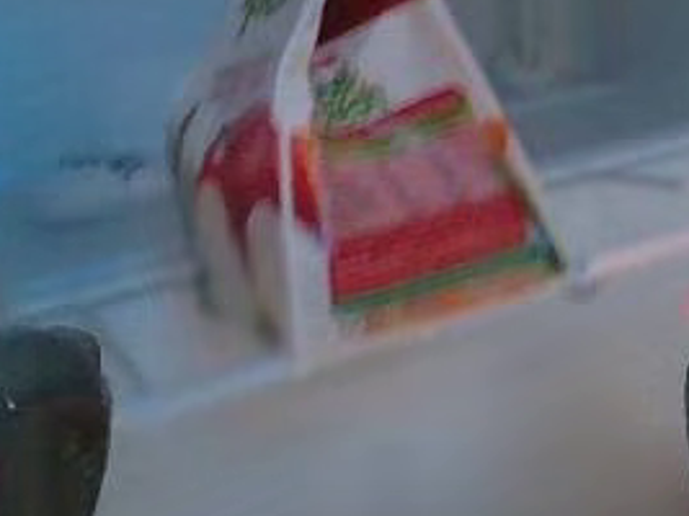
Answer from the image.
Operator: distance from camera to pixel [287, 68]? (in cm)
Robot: About 21.1 cm.
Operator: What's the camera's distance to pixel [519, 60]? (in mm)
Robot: About 523 mm.
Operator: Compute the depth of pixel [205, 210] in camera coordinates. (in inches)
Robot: Estimated at 9.7 in.
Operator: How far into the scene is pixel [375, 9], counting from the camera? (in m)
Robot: Estimated at 0.216 m.
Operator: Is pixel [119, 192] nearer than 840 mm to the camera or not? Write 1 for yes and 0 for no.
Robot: 1
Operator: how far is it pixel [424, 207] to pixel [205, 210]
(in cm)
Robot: Roughly 5.6 cm in a straight line.
